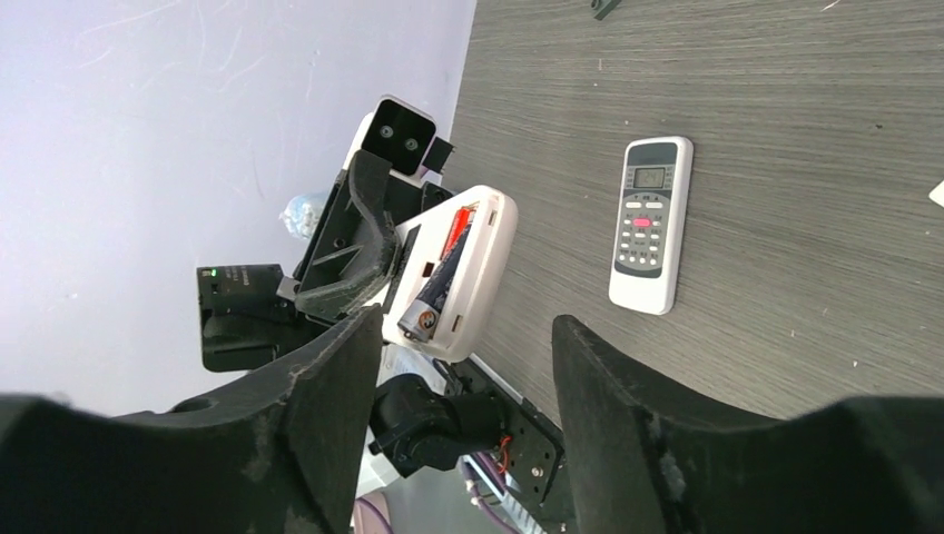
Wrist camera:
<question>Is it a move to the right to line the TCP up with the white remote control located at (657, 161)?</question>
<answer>Yes</answer>
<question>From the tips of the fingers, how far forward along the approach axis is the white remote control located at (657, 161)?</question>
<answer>Approx. 8.3 inches</answer>
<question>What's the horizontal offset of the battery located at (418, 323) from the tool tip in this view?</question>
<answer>Left: 0.5 inches</answer>
